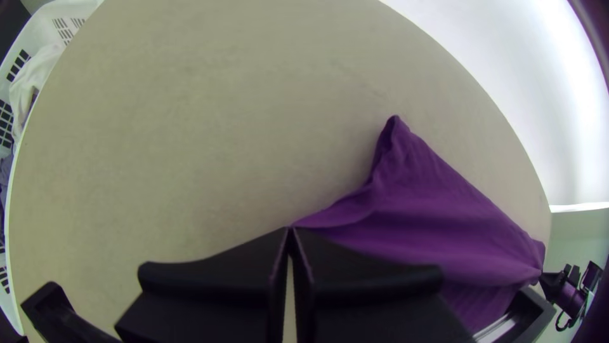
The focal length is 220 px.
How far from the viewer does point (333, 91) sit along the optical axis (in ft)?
0.500

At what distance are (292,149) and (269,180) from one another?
2.5 centimetres

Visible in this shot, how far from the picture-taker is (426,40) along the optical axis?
19.0cm

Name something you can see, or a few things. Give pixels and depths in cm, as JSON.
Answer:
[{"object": "cloth", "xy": [438, 221], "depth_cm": 15.2}]

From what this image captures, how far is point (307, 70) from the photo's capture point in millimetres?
150

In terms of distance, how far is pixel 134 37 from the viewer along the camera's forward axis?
0.414ft

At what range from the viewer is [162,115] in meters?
0.127

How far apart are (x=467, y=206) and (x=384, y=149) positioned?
0.110 metres

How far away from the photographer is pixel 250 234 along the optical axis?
0.130 metres

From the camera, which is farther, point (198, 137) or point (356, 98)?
point (356, 98)

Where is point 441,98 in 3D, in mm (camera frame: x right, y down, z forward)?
(161, -82, 179)

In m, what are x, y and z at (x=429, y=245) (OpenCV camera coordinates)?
(0.121, 0.060, 0.154)

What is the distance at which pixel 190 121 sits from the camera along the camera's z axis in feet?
0.427

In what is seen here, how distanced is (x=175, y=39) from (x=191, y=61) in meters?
0.033

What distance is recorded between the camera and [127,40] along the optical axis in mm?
125

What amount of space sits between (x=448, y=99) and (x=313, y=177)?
7.21 inches

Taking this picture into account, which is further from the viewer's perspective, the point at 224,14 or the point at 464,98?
the point at 464,98

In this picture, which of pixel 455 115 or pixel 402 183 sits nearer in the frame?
pixel 402 183
